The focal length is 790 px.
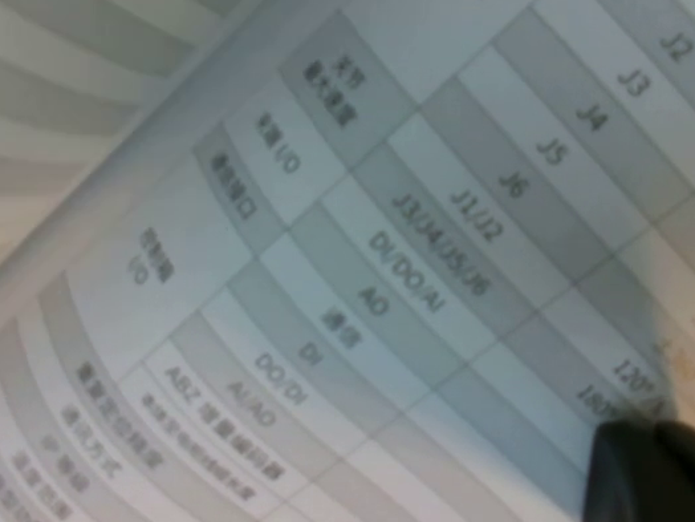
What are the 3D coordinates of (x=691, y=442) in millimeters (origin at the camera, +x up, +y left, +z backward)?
(-22, -42, -99)

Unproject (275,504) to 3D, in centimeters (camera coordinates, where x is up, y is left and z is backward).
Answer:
(-3.7, 1.1, -12.2)

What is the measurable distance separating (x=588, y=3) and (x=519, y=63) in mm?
11

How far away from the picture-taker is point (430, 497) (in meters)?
0.12

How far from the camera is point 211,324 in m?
0.12

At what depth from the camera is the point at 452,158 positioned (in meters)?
0.11

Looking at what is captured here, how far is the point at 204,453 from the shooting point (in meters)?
0.12

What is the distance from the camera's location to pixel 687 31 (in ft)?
0.35

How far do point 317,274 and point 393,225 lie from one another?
1.3cm

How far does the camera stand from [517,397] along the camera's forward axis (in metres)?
0.12

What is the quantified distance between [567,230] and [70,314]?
0.08 metres

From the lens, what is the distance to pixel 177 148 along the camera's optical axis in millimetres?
124

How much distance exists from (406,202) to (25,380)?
70 mm

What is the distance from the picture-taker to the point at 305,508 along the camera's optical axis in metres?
0.12

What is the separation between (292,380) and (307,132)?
0.119 ft

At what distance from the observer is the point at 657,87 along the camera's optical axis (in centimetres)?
10.8

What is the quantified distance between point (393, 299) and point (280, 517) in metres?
0.04

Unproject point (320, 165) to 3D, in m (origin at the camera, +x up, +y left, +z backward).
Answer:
(0.014, 0.004, -0.115)
